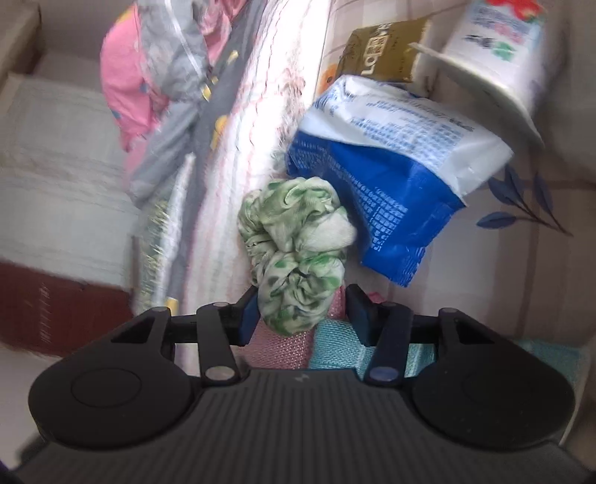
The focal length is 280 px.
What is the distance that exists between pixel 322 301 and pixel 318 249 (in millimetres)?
23

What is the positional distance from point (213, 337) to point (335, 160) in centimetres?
9.8

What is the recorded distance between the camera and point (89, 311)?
191.2 cm

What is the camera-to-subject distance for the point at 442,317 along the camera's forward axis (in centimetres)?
7.9

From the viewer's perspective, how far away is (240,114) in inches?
8.34

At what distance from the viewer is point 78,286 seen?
1.867 m

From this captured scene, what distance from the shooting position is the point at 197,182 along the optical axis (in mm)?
369

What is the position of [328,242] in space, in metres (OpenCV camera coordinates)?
(0.011, 0.006, 0.124)

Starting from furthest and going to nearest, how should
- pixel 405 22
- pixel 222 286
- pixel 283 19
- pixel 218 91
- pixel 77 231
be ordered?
pixel 77 231 > pixel 218 91 > pixel 283 19 > pixel 222 286 > pixel 405 22

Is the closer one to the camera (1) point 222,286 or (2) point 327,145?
(2) point 327,145

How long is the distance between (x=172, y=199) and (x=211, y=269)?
0.277m

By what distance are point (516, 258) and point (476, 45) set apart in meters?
0.095

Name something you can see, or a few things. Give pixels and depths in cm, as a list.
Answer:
- brown carton (383, 48): 14.9 cm
- yoghurt cup (498, 52): 6.6 cm
- green patterned scrunchie (294, 252): 12.5 cm

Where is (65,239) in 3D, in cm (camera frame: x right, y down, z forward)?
(-214.9, 9.4, 182.1)

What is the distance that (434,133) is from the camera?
0.342 feet

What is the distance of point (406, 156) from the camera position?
0.107 meters

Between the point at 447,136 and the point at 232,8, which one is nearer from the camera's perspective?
the point at 447,136

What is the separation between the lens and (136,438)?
0.108 ft
